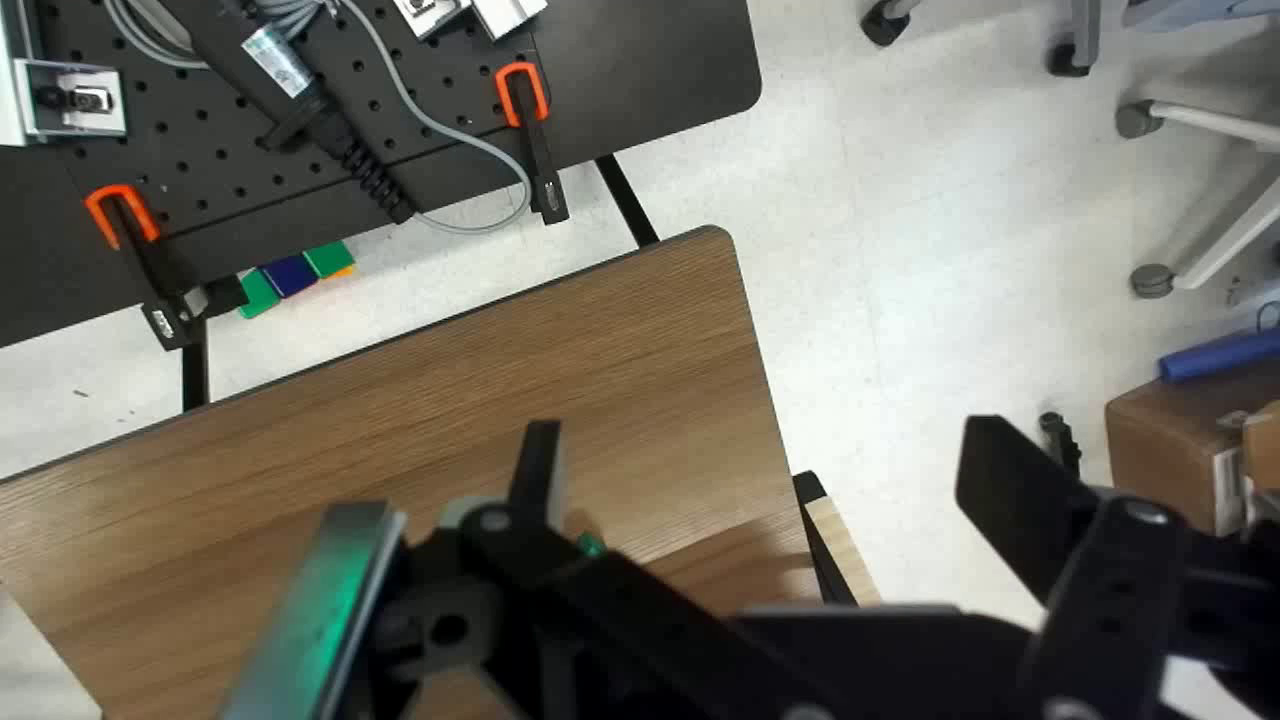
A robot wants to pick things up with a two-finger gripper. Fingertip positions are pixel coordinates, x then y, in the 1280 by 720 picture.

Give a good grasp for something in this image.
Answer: [[122, 292], [189, 248]]

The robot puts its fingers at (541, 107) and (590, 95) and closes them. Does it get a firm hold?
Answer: No

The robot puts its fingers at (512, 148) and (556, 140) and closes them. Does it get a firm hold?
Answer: Yes

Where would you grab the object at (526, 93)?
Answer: [[509, 148], [558, 136]]

